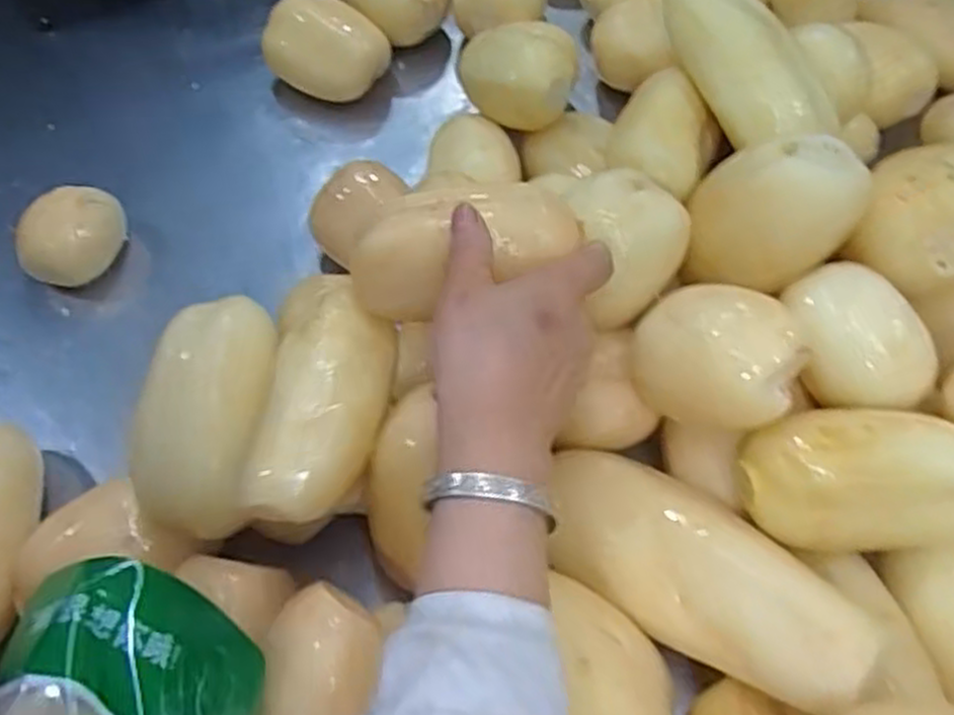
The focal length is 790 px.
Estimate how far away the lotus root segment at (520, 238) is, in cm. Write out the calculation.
Edge pixels: (356, 297), (563, 200)
Physical span: about 12.3 cm
Apparent span = sqrt((563 - 356)^2 + (297 - 200)^2) = 229 px
Depth = focal length * physical span / apparent span = 790 * 12.3 / 229 = 42.4 cm
